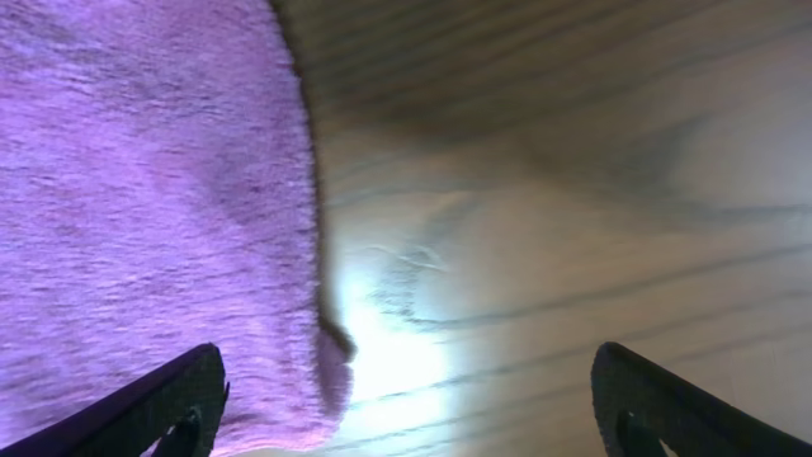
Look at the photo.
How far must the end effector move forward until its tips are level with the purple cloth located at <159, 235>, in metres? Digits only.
0.052
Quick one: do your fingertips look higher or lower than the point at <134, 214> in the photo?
Lower
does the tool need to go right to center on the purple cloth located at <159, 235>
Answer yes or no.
No
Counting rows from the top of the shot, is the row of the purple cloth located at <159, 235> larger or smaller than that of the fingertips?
Smaller
